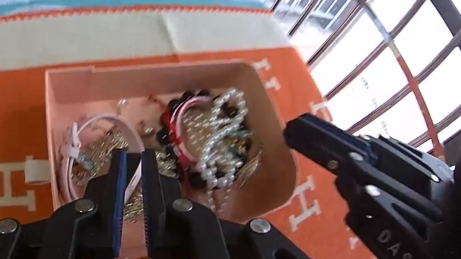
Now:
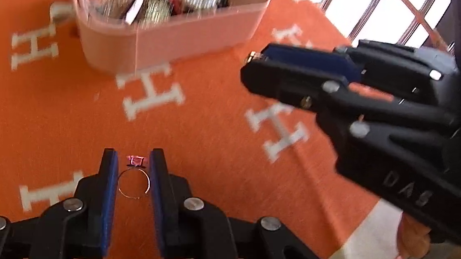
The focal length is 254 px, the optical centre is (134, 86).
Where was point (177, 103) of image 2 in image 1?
out of view
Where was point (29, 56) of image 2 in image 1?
[1, 201]
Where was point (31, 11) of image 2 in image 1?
[6, 123]
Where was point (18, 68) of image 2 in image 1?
out of view
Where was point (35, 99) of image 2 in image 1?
out of view
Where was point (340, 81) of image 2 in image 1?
moved
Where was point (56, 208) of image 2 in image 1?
on the gripper
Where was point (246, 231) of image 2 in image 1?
on the gripper
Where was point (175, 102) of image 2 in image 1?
out of view
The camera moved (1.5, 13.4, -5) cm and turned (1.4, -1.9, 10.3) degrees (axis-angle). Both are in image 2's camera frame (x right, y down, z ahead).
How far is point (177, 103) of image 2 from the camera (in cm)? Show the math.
In image 1: out of view, so can't triangulate
Depth ~ 18.5 cm
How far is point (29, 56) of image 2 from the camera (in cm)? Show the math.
In image 1: (1, 201)
Lens distortion: too large to triangulate
Depth ~ 20.9 cm
